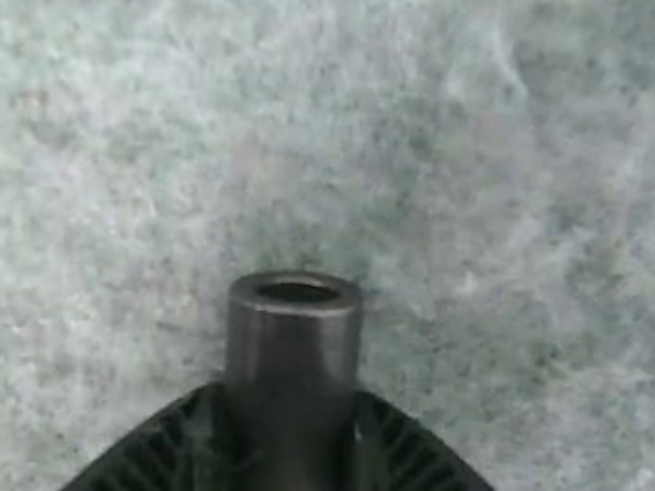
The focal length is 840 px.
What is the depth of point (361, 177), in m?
0.123
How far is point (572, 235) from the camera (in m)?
0.124
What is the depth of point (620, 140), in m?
0.121
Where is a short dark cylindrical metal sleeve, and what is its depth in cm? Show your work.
Pixel: (294, 322)
Opposite edges: (226, 402), (352, 411)
Span in the image = √((352 - 226)² + (411 - 402)²) = 126 px
Real span ≈ 1.8 cm
Depth = focal length × real span / span in the image = 840 × 1.8 / 126 = 12.0 cm
